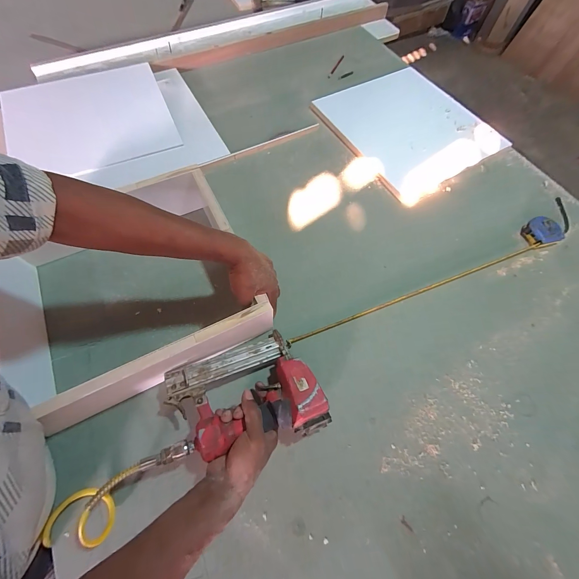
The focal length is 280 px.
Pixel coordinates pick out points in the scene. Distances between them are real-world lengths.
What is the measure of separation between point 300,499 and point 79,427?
0.37 m

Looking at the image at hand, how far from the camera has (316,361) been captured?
52.1 cm

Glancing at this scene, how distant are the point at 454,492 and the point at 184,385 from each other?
0.45 metres

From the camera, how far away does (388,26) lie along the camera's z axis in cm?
107.1

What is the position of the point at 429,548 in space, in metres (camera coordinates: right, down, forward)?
(0.199, 0.369, 0.432)

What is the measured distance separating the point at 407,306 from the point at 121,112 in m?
0.91

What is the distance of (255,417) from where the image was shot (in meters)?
0.41

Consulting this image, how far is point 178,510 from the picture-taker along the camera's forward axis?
352 mm

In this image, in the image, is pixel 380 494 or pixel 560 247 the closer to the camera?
pixel 380 494

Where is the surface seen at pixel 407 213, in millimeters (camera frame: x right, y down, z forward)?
(285, -186, 694)

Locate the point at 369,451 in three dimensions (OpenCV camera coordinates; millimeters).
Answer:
(127, 259, 475)

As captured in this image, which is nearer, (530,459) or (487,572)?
(487,572)

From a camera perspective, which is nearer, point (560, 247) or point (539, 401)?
point (539, 401)

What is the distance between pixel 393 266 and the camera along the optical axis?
61.7cm

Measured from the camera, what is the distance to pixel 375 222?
2.198 ft

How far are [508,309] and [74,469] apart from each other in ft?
2.71

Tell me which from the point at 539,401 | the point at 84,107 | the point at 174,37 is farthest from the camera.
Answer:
the point at 174,37

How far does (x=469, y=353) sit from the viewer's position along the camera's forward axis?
55.6 cm

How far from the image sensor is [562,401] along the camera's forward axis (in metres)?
0.54

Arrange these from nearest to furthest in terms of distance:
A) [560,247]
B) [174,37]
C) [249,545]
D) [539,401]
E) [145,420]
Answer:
[249,545] → [145,420] → [539,401] → [560,247] → [174,37]

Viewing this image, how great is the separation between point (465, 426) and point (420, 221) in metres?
0.44

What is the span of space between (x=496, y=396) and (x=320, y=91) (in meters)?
0.91

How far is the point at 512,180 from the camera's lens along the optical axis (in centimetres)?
75.8
